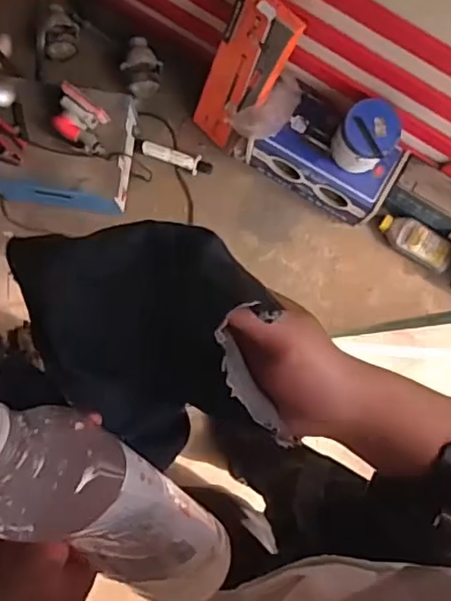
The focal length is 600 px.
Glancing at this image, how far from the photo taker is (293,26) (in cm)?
111.9

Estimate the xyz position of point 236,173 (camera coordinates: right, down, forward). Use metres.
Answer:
(0.031, -0.322, 1.535)

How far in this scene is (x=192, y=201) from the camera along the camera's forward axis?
5.037ft

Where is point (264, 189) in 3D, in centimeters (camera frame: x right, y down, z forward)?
(10.1, -28.3, 154.0)

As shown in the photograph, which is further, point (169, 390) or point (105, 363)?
point (169, 390)

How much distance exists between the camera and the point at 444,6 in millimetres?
1672

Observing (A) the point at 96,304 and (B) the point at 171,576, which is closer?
(A) the point at 96,304

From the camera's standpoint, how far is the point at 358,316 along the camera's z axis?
155.2 centimetres

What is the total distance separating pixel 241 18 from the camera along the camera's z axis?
115.9 cm

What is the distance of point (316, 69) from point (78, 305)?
115.9 centimetres

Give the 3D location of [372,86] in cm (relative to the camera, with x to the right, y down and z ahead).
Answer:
(31.0, -44.8, 126.2)

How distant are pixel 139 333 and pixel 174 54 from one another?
4.423ft

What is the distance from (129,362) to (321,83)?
3.789 ft

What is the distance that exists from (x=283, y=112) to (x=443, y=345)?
0.654 metres

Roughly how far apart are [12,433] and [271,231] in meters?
1.366

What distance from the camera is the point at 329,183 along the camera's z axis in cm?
136.4

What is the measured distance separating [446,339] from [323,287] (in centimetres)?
33.0

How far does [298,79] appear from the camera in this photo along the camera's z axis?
1.331m

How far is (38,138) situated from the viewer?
1324 mm

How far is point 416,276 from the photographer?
1548 mm
